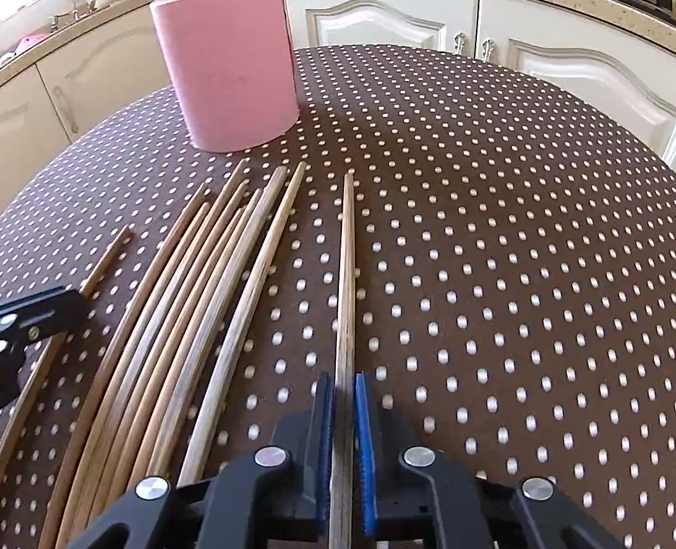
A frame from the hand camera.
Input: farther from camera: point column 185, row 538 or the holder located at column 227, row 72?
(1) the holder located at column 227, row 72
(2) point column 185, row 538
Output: 1
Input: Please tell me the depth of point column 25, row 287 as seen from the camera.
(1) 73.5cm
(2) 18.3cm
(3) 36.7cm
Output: 2
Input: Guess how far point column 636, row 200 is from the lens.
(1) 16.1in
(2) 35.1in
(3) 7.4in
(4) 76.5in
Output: 3
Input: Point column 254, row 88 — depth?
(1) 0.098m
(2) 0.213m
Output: 2
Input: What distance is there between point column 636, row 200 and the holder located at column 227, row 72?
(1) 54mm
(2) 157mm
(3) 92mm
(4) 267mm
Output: 4
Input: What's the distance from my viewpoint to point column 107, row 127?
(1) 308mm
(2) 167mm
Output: 1
